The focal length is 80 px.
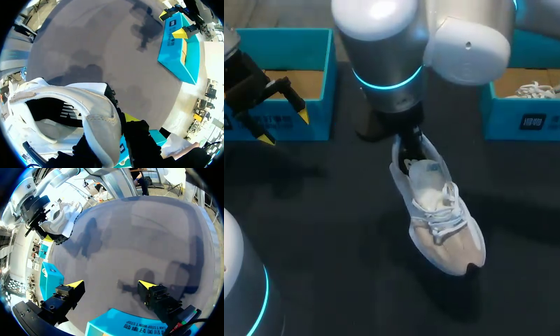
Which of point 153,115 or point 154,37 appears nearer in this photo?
point 154,37

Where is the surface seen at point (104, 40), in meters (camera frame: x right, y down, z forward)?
(-0.030, -0.172, 0.267)

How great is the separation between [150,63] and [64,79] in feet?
1.255

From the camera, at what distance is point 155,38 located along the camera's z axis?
0.975 feet

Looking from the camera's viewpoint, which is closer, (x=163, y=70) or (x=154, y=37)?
(x=154, y=37)

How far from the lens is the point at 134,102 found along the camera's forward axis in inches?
13.70

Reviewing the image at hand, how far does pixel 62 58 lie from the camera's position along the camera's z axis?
0.823ft

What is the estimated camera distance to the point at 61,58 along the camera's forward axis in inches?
9.84

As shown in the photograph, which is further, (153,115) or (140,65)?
(153,115)

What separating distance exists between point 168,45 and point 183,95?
1.601 ft

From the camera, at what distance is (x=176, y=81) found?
383 mm

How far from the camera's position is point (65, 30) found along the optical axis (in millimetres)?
223

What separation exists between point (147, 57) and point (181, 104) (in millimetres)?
569

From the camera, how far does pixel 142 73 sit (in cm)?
32.4

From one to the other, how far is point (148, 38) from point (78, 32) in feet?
1.025

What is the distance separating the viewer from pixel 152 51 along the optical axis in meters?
0.310

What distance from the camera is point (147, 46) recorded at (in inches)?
11.81

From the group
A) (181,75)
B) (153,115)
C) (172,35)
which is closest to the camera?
(172,35)

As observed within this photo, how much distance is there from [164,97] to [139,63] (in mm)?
274

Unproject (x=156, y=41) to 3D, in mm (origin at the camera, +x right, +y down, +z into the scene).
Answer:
(218, -216, 302)

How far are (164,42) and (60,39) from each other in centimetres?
49.3

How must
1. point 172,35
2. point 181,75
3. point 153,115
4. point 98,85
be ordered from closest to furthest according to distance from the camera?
point 98,85, point 172,35, point 181,75, point 153,115

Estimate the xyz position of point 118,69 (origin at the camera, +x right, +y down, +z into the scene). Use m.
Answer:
(0.024, -0.057, 0.302)
